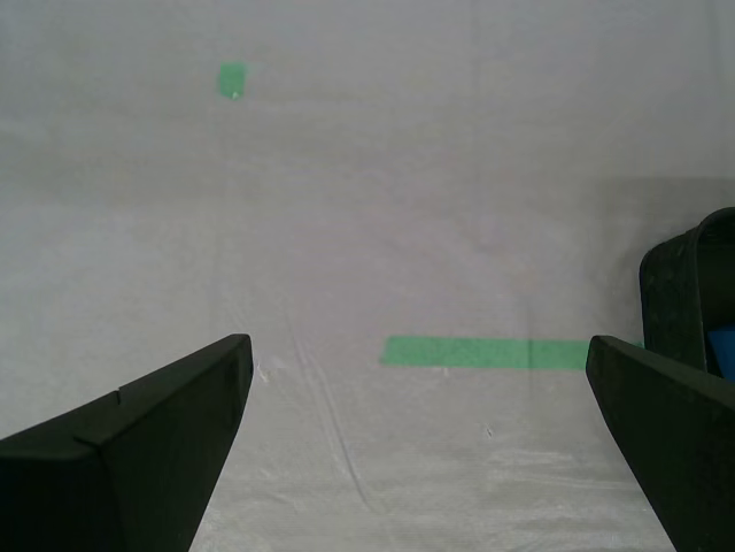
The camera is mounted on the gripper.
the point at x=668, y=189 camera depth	31 cm
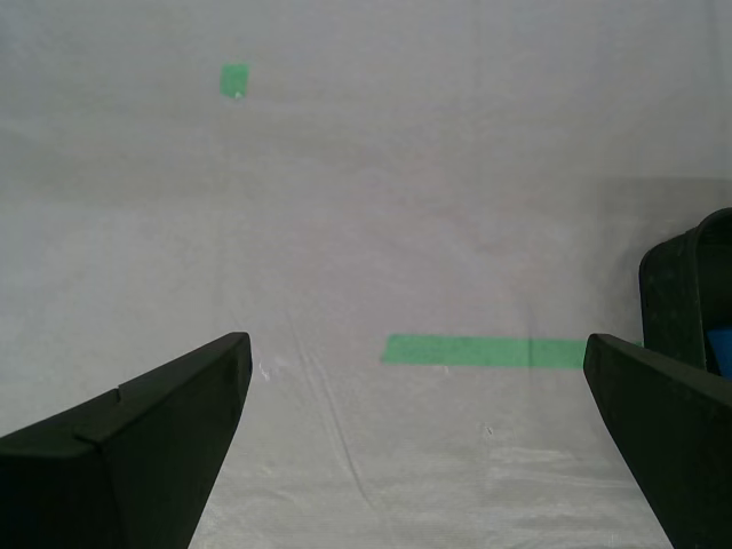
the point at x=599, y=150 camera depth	31 cm
